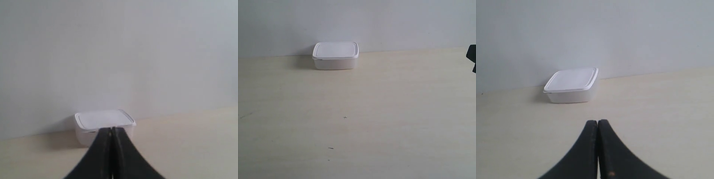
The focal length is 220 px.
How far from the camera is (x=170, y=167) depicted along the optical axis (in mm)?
601

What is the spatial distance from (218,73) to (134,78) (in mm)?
397

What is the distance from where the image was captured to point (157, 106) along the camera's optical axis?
0.883 m

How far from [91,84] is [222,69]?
0.574 meters

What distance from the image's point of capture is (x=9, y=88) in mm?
632

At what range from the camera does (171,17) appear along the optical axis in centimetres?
76.6

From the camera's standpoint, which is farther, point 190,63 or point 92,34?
point 190,63

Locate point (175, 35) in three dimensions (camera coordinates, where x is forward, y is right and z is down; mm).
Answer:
(798, 204, -194)

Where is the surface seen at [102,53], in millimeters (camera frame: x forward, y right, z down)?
(710, -54, -116)

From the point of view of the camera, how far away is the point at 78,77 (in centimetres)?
70.7

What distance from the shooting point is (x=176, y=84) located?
0.880 m

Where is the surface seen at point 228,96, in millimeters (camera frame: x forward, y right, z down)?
(1028, 497, 32)

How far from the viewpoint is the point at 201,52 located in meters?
0.872

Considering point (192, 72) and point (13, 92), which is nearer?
point (13, 92)

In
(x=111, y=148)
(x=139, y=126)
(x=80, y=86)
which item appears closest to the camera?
(x=111, y=148)

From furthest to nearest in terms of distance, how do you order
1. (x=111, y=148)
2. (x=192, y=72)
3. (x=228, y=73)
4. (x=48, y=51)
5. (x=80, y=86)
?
(x=228, y=73) → (x=192, y=72) → (x=80, y=86) → (x=48, y=51) → (x=111, y=148)

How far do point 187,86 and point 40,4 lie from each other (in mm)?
627

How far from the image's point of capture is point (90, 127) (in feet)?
2.147

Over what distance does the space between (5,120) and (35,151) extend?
0.454ft

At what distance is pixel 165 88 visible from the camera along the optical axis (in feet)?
2.848

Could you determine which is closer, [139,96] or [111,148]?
[111,148]

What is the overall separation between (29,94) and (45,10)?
0.828 feet

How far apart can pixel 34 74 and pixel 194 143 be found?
54.6 centimetres
